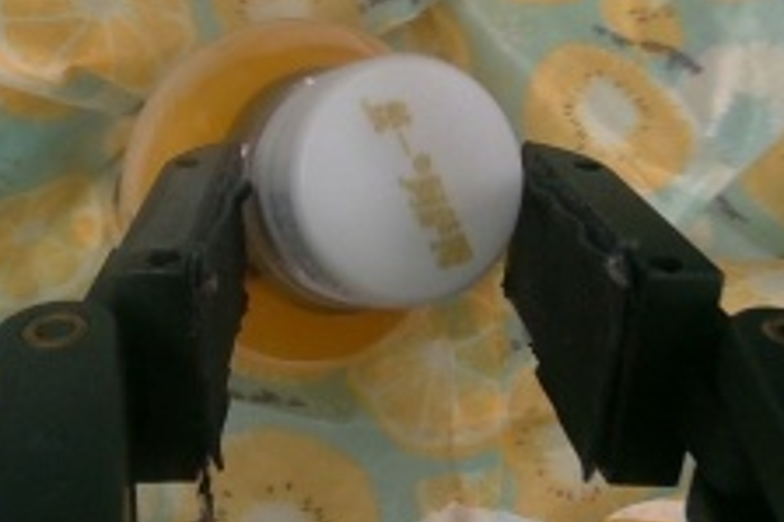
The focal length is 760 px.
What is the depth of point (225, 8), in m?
0.188
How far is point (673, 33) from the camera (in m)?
0.213
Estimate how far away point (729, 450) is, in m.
0.068
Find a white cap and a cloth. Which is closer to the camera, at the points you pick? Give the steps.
White cap: at (386, 180), depth ≈ 8.8 cm
Cloth: at (614, 50), depth ≈ 21.7 cm
Compare the depths: 8.8 < 21.7
Closer: white cap
